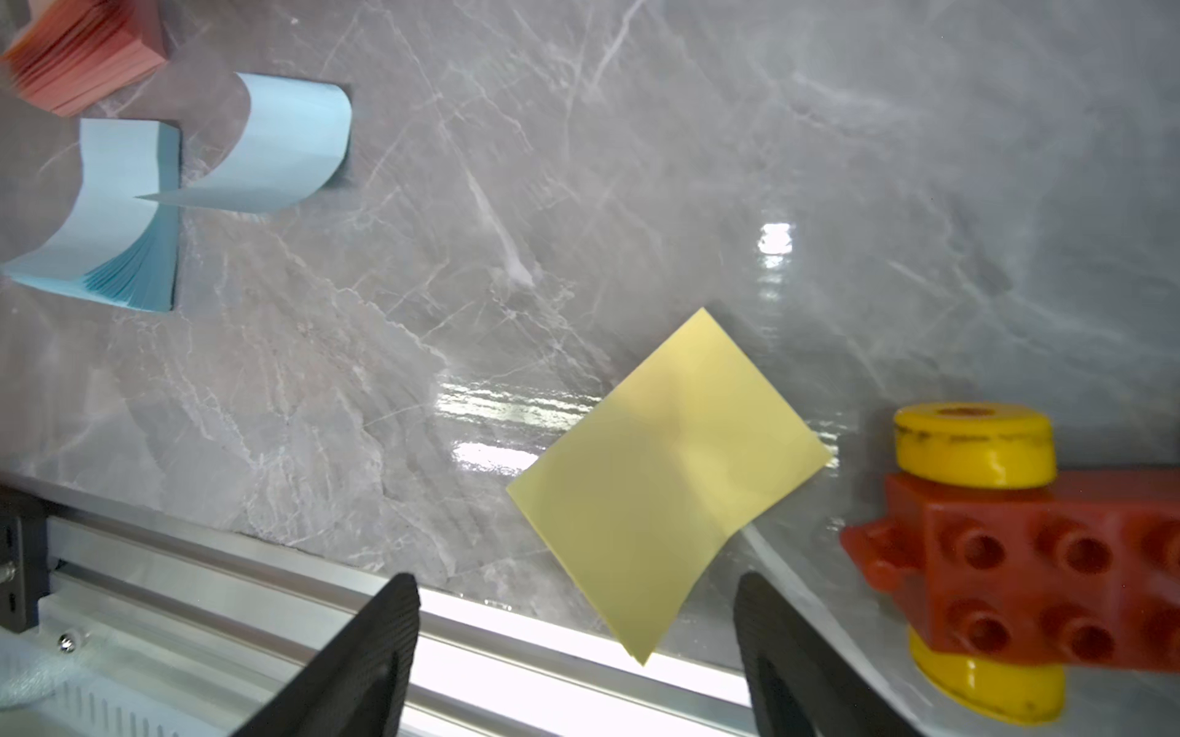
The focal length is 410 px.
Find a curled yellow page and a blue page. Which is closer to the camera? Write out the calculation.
Curled yellow page: pixel (694, 446), depth ≈ 12.1 cm
Blue page: pixel (284, 157), depth ≈ 16.2 cm
Compare the depths: 12.1 < 16.2
Closer to the camera: curled yellow page
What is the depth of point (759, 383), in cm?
11.5
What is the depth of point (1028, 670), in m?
0.086
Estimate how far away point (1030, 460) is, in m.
0.085
